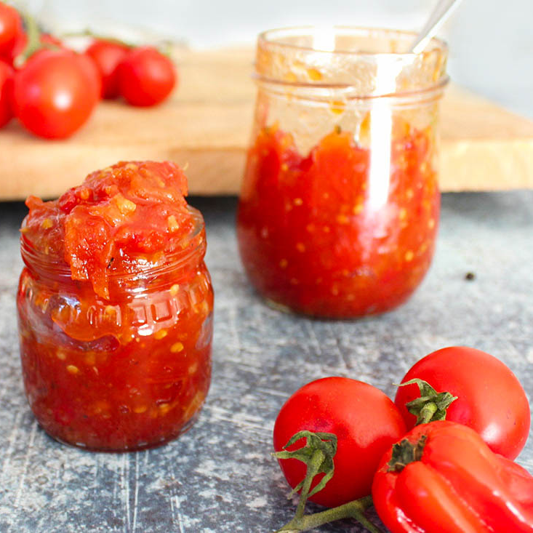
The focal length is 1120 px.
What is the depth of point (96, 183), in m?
0.372
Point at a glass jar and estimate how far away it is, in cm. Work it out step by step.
Pixel: (342, 169)
Endpoints: (328, 318), (354, 30)
Size in the image = √((354 − 328)² + (318 − 30)²) = 289 px
Physical size ≈ 11.3 cm
Distance from the camera = focal length × physical size ÷ size in the image = 1120 × 11.3 ÷ 289 = 43.8 cm
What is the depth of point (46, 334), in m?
0.375
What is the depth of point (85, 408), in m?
0.377
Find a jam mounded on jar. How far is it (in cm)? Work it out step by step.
Pixel: (115, 308)
Endpoints: (111, 450), (121, 164)
Size in the image = √((121 − 111)² + (450 − 164)²) = 286 px
Physical size ≈ 9.5 cm
Distance from the camera = focal length × physical size ÷ size in the image = 1120 × 9.5 ÷ 286 = 37.2 cm
